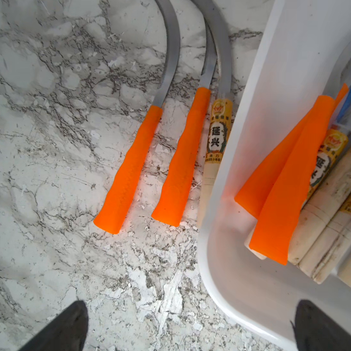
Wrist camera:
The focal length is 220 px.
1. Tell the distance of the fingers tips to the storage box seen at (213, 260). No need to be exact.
I estimate 0.08 m.
